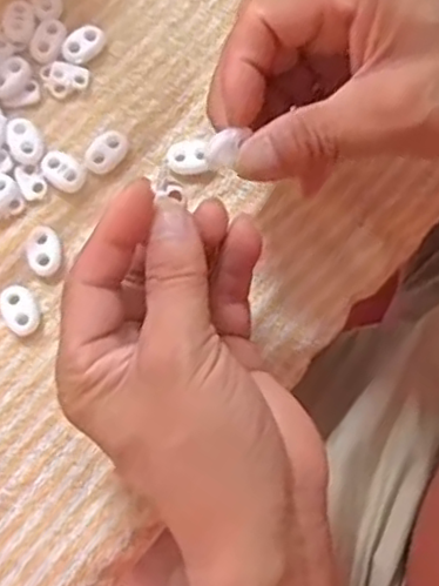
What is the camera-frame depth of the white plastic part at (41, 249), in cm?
33.7
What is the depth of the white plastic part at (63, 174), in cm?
34.6
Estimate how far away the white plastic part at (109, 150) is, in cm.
34.9
